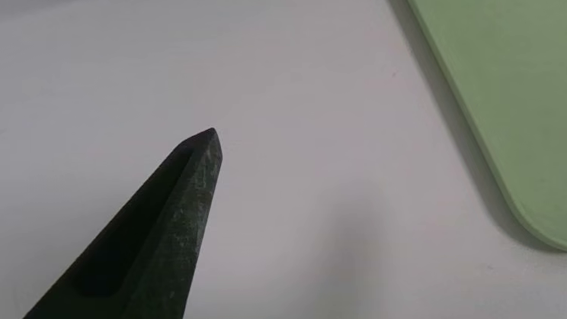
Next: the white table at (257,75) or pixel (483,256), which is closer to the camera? pixel (483,256)
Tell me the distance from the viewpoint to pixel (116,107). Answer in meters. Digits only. 0.260
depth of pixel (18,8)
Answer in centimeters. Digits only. 29.1
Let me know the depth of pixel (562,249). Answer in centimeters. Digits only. 19.8
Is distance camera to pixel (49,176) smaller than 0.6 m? Yep
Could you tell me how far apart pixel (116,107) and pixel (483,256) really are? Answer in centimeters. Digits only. 19.1
